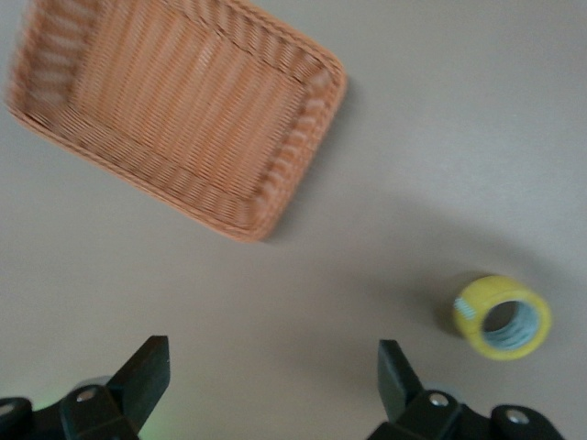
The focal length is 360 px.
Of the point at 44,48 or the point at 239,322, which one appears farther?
the point at 239,322

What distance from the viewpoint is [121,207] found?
499 millimetres

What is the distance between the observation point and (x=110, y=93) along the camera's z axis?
1.504ft

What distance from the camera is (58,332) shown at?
0.547 meters

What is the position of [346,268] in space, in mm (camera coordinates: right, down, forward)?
(73, 64, 518)

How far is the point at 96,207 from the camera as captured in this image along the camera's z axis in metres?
0.499

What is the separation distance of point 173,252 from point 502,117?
0.487 meters

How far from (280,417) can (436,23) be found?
24.41 inches

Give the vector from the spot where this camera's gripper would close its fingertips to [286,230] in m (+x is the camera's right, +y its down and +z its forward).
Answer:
(-0.004, -0.053, 0.341)

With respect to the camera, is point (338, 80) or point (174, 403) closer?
point (338, 80)

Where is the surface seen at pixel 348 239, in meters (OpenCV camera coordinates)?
(0.075, 0.022, 0.508)

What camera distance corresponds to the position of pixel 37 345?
0.553 metres

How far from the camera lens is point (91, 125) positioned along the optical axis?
1.514ft

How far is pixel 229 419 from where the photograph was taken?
584mm

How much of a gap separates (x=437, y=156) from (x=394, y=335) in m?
0.275

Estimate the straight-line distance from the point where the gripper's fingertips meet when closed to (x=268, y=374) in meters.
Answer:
0.437

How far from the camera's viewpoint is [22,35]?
1.275 ft

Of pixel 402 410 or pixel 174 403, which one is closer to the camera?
pixel 402 410

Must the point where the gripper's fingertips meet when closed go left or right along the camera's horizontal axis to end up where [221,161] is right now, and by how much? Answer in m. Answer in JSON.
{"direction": "left", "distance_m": 0.090}

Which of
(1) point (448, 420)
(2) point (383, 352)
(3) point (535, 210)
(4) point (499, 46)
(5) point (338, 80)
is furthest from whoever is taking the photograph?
(3) point (535, 210)

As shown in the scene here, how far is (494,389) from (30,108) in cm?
77.0

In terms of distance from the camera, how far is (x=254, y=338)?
0.547 m

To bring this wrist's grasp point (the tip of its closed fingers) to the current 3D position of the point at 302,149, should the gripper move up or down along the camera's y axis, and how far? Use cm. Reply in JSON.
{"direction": "up", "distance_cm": 14.8}

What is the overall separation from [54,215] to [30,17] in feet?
0.820

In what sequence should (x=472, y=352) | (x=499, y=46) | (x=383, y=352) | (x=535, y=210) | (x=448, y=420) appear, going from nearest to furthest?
(x=448, y=420), (x=383, y=352), (x=499, y=46), (x=535, y=210), (x=472, y=352)

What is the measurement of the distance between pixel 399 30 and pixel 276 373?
1.703ft

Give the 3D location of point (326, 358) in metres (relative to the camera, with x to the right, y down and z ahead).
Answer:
(0.046, 0.211, 0.555)
